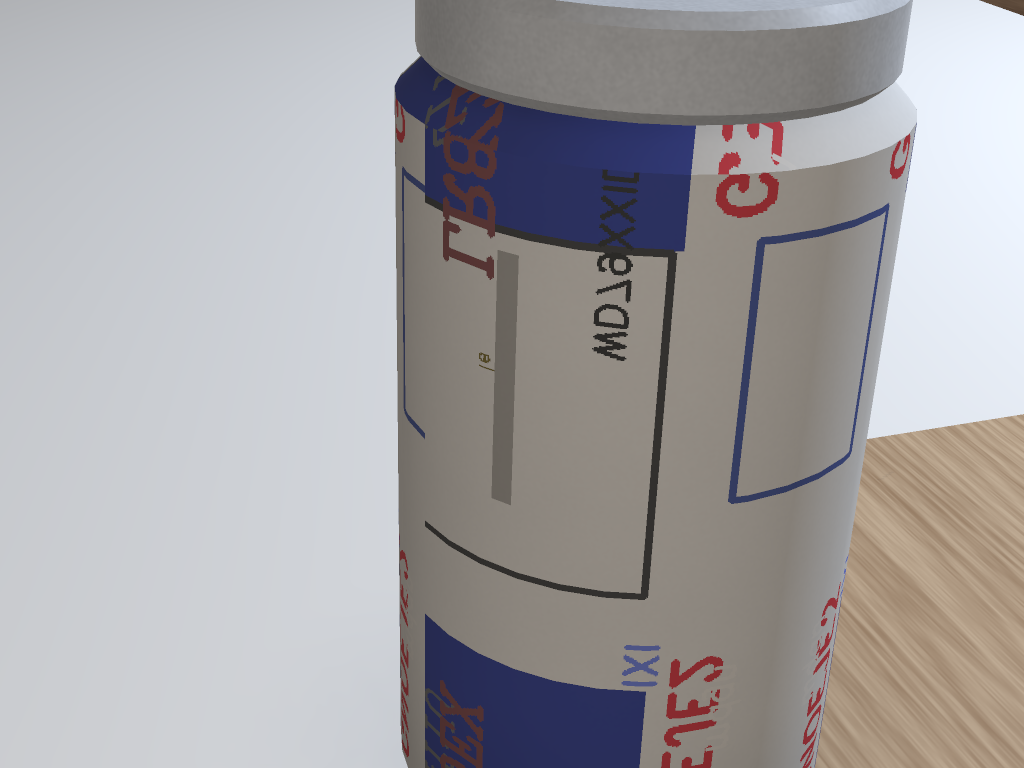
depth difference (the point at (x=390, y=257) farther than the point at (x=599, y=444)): 305 millimeters.
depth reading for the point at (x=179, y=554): 342 millimeters.
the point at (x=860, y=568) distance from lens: 343 millimeters.
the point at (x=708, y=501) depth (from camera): 211 millimeters.
